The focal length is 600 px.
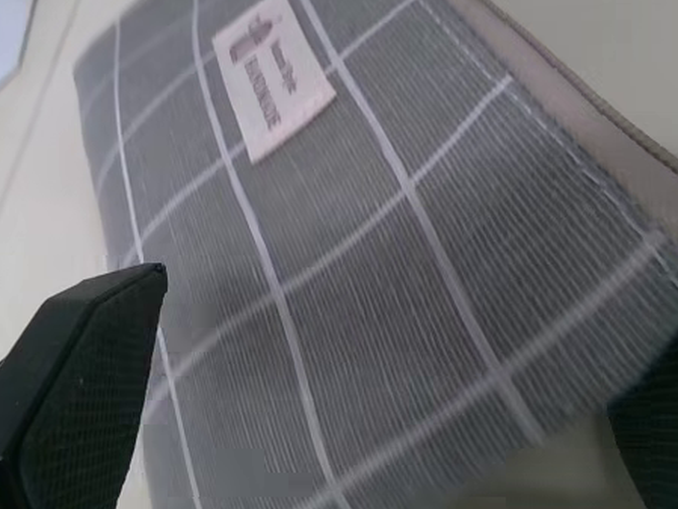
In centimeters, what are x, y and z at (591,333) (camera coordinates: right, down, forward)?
(3.0, 0.9, 7.3)

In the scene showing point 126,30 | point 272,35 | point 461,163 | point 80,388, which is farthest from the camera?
point 126,30

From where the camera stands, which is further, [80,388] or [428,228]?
[428,228]

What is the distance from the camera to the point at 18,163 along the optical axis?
0.28 meters

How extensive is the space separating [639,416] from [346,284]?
4.6 cm

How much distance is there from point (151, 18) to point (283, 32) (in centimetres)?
7.4

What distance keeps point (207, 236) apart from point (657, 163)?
8.4 centimetres

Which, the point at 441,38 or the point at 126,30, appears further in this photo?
the point at 126,30

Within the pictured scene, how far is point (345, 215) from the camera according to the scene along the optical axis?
0.346 feet

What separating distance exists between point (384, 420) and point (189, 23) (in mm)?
135

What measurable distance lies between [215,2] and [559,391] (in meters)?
0.15

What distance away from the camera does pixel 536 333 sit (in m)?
0.08

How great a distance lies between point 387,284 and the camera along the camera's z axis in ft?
0.31

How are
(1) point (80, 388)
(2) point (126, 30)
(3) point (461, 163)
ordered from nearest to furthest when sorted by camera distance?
(1) point (80, 388) < (3) point (461, 163) < (2) point (126, 30)

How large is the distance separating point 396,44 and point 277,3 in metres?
0.05

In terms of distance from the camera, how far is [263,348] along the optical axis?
4.21 inches

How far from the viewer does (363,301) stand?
0.318 ft

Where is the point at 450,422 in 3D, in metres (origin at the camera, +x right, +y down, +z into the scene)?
(0.015, 0.022, 0.080)

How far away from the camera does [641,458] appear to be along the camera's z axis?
81mm

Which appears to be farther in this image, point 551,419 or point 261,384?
point 261,384

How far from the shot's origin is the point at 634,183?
75mm

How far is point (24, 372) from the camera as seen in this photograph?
0.206ft

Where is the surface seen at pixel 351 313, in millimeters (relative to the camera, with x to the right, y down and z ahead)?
(2, 10, 98)
